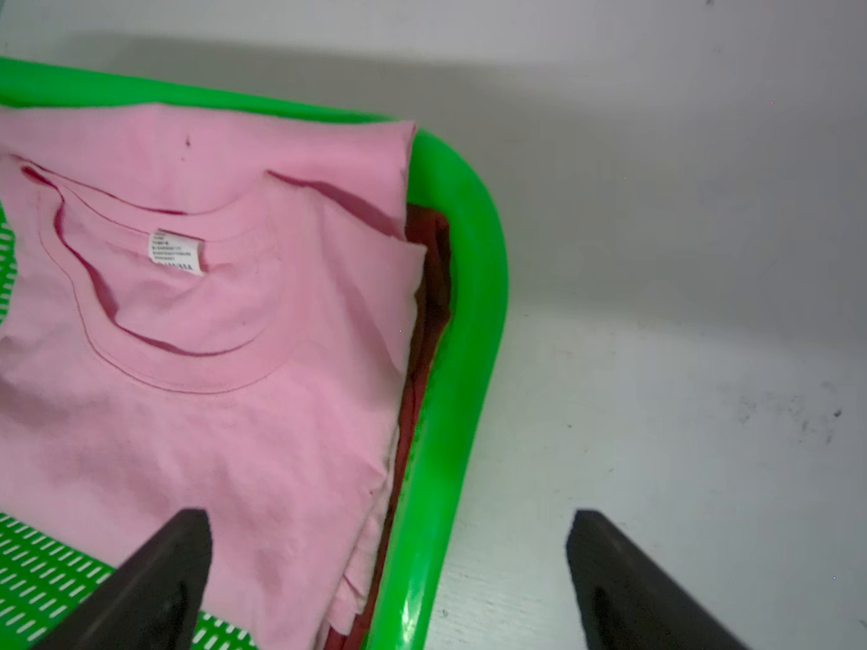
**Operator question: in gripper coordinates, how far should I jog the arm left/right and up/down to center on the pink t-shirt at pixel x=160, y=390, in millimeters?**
Left: 110mm and down: 46mm.

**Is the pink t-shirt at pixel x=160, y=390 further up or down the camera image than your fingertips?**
Up.

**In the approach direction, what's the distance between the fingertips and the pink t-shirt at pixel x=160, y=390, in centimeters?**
About 10.4cm.

